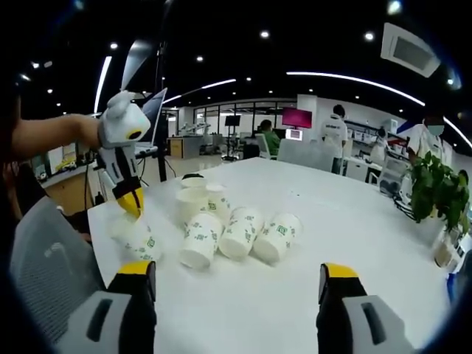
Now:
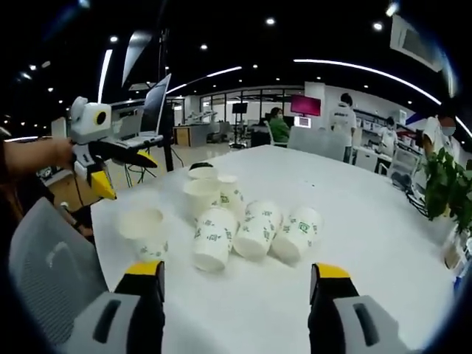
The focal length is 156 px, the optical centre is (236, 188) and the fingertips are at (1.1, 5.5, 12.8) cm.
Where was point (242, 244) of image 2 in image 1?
[226, 245]
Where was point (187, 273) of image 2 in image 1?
[176, 270]
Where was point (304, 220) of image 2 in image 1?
[283, 223]
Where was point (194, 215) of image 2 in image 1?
[184, 220]
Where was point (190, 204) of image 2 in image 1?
[181, 209]
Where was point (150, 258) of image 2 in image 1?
[142, 258]
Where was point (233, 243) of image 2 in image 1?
[218, 243]
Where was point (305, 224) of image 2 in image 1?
[283, 227]
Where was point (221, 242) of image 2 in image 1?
[208, 242]
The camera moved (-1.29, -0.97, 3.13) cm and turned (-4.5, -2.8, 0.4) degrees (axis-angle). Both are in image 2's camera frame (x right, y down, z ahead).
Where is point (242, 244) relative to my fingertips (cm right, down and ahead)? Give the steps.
In image 1: (226, 245)
Lens distortion: too large to triangulate
Depth ≈ 22.2 cm
Right of the camera ≈ 0.9 cm
Down from the camera ≈ 8.3 cm
Offset = (right, down, depth) - fingertips = (0.9, 8.3, 22.2) - (1.1, 5.5, 12.8) = (-0.2, 2.8, 9.4) cm
Is that point where the fingertips would close? no
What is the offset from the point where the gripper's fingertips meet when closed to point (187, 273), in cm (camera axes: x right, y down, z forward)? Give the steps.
In image 1: (176, 270)
Lens distortion: too large to triangulate
Depth ≈ 20.5 cm
Right of the camera ≈ -7.4 cm
Down from the camera ≈ 12.9 cm
Offset = (right, down, depth) - fingertips = (-7.4, 12.9, 20.5) - (1.1, 5.5, 12.8) = (-8.5, 7.4, 7.7) cm
Is that point where the fingertips would close? no
